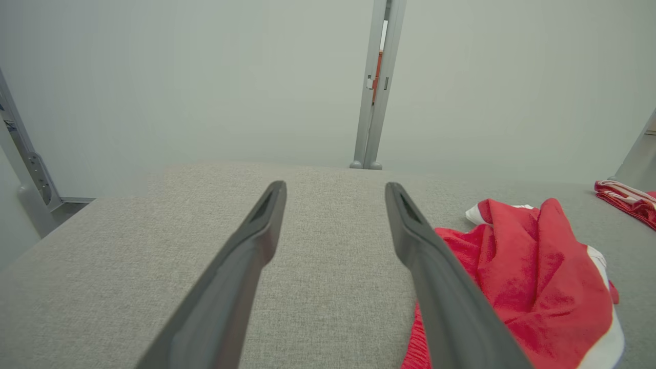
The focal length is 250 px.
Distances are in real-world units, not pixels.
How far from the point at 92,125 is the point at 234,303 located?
92.3 cm

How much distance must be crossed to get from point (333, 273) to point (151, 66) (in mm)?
716

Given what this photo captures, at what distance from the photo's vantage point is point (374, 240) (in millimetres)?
286

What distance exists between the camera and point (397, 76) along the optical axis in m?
0.684

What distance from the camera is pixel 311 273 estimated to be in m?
0.242

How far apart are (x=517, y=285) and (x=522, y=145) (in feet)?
2.610

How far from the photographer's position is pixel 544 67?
689mm

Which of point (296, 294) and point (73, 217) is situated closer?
point (296, 294)

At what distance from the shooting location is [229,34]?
2.008 ft

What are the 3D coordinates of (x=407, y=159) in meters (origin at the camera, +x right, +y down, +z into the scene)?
(0.257, -0.055, 0.808)

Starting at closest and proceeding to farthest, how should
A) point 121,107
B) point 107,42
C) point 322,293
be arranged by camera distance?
point 322,293 < point 107,42 < point 121,107

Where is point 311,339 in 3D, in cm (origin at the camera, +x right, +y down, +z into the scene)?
(-1.3, 12.6, 19.1)

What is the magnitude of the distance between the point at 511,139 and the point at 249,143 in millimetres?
828

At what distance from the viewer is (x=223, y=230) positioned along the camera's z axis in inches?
11.32

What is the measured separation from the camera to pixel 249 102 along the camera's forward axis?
0.695 m

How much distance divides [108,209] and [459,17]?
82.9 centimetres

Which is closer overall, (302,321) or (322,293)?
(302,321)

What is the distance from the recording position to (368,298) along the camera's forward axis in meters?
0.224

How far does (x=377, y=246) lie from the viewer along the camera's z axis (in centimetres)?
27.8

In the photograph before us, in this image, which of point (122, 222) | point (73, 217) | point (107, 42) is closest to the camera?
point (122, 222)

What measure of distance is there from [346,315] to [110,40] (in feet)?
2.692

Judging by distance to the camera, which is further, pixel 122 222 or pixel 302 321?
pixel 122 222

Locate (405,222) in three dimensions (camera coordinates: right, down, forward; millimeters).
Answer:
(26, 15, 84)
